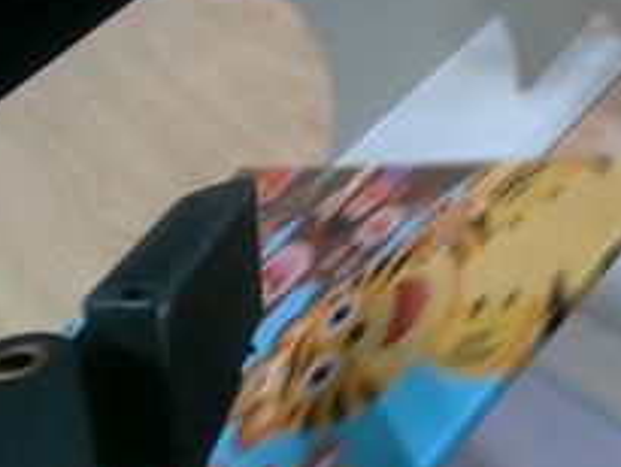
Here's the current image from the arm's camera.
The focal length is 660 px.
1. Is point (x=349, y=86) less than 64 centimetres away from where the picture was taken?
Yes.
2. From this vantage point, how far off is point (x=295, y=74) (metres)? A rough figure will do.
About 0.38 metres from the camera.
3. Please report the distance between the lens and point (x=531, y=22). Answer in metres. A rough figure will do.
Depth: 0.25 metres.
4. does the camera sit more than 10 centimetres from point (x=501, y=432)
Yes.
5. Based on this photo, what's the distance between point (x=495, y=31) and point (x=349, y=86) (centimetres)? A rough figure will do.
approx 9 centimetres
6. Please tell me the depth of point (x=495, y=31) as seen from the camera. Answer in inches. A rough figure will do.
Around 13 inches.
